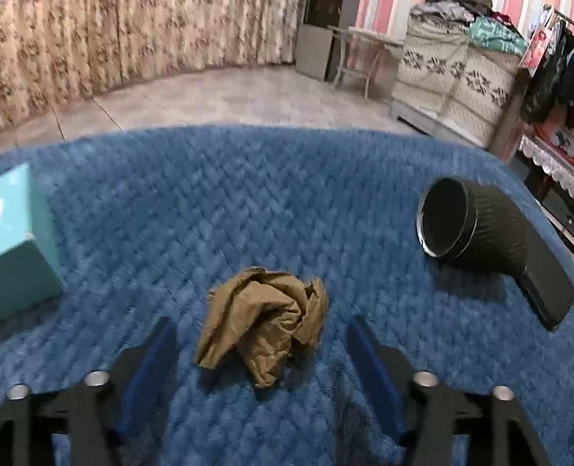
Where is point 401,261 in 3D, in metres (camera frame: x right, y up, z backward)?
(0.077, -0.018, -0.185)

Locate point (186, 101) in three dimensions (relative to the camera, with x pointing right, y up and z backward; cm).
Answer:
(-61.1, 83.4, -162.6)

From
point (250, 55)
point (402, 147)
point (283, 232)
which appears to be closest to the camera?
point (283, 232)

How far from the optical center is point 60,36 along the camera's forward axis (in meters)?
1.112

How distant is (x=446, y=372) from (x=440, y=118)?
6.600ft

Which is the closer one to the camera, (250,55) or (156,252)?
(156,252)

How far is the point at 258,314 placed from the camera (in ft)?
0.354

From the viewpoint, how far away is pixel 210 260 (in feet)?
0.515

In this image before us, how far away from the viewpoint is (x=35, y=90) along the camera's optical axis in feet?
4.004

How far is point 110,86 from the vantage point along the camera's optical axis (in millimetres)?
1654

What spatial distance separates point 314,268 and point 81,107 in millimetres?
2111

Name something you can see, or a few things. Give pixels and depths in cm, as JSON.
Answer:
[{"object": "crumpled brown paper", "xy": [264, 319], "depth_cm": 10.9}, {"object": "black ribbed paper cup", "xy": [464, 225], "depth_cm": 15.6}, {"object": "blue quilted cover", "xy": [240, 192], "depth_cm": 19.7}]

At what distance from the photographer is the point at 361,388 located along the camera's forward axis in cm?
12.3

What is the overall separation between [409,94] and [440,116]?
0.887ft

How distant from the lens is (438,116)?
1688 millimetres

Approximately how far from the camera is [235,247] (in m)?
0.166

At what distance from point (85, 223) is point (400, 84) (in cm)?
215.7

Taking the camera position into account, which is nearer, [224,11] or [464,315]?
[464,315]
